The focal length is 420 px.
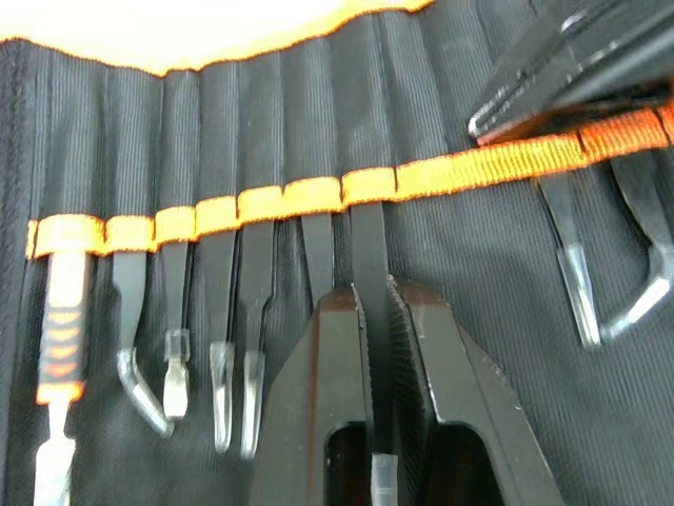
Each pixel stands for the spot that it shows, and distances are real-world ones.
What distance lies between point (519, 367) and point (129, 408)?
94 mm

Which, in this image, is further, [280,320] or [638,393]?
[280,320]

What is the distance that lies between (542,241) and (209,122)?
0.330 feet

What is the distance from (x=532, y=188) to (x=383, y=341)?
5.2cm

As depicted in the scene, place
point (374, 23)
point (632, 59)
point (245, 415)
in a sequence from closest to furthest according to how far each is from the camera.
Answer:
point (632, 59)
point (245, 415)
point (374, 23)

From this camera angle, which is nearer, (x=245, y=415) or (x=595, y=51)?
(x=595, y=51)

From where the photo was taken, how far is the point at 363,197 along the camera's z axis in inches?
4.16

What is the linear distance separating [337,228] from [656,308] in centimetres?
7.4

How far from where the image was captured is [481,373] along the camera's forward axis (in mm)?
65

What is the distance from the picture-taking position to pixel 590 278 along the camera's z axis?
0.300 feet

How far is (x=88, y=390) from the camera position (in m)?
0.104

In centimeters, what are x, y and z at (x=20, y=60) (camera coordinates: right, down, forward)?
(-9.4, -5.7, 12.3)

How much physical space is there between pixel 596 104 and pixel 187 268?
103 mm

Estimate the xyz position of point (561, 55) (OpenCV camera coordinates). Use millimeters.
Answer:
(45, -40, 83)

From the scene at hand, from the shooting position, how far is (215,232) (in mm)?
114

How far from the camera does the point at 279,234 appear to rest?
11.3 cm

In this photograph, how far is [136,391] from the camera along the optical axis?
4.00 inches

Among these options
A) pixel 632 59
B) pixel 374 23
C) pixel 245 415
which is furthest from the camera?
pixel 374 23

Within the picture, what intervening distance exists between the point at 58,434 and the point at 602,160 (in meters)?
0.147

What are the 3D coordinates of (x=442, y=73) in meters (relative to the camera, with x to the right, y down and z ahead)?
(0.030, -0.050, 0.115)

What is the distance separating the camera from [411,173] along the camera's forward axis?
0.106 m

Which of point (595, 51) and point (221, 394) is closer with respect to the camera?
point (595, 51)

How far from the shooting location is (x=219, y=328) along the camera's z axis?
0.345ft
